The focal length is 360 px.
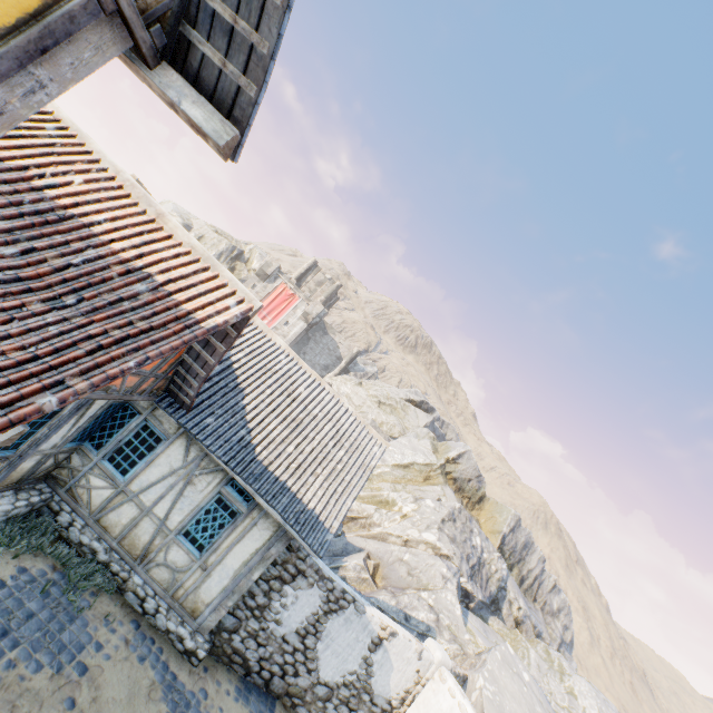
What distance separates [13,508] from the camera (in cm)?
684

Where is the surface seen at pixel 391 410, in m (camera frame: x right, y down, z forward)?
(4.05, 6.23, 41.12)

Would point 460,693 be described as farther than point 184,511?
Yes

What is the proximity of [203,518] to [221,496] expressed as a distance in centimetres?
61

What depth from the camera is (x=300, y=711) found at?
29.6 feet

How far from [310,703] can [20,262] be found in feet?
37.6

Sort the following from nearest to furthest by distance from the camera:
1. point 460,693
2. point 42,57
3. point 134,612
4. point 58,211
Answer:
1. point 42,57
2. point 58,211
3. point 134,612
4. point 460,693

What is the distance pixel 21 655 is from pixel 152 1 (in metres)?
8.69

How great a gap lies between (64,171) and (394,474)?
93.1ft

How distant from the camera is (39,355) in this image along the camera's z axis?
13.8 feet

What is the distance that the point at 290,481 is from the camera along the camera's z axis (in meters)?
8.66

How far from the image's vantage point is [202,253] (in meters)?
6.44

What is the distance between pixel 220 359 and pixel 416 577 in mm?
14997

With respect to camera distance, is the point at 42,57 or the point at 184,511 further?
the point at 184,511

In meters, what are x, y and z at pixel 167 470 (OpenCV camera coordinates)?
(-4.40, 2.66, 8.31)

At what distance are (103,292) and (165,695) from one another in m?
7.44

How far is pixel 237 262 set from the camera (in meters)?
45.9

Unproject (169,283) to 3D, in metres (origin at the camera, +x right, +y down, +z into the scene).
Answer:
(-3.02, -1.18, 5.77)

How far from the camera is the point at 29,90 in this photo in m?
3.02

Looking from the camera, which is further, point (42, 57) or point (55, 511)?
point (55, 511)

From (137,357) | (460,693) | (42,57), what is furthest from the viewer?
(460,693)

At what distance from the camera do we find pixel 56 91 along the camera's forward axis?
3164 millimetres

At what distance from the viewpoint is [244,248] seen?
4803 cm
